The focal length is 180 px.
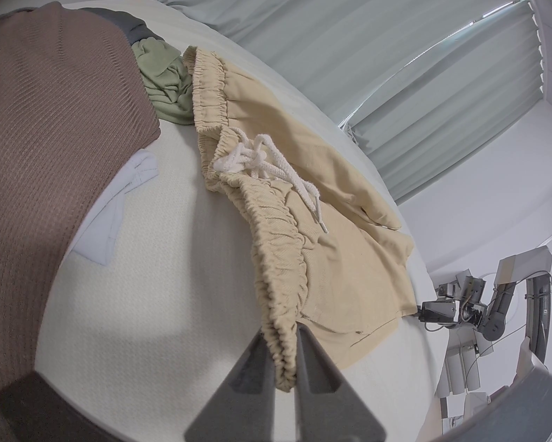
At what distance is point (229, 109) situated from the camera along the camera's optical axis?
5.70 inches

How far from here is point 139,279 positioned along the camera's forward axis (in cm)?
7.9

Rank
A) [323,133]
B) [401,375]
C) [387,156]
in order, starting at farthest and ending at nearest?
[387,156], [323,133], [401,375]

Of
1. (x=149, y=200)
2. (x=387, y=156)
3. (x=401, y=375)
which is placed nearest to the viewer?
(x=149, y=200)

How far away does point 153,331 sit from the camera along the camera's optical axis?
0.070 meters

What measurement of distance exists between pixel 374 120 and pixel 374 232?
1.295 metres

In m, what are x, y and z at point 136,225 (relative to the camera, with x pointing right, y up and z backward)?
(-0.082, -0.002, -0.091)

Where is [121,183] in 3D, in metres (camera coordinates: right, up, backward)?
(-0.090, 0.023, -0.086)

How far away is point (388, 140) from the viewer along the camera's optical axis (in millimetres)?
1305

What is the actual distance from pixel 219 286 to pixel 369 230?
0.272 metres

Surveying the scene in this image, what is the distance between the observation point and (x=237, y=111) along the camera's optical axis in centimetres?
14.8

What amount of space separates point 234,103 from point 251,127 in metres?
0.027

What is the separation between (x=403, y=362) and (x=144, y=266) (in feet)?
1.185

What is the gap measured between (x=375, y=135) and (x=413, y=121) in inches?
13.81

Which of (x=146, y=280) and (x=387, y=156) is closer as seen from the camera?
(x=146, y=280)

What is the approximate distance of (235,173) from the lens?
0.119m

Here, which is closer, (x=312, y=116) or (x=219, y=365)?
(x=219, y=365)

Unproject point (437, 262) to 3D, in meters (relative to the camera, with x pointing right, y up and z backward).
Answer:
(1.860, -0.466, -1.614)

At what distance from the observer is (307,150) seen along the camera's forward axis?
173 mm

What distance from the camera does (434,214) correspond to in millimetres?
1599

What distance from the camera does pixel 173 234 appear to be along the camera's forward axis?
10.4 cm

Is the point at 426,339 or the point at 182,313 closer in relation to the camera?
the point at 182,313

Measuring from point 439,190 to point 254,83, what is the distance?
233.6 cm
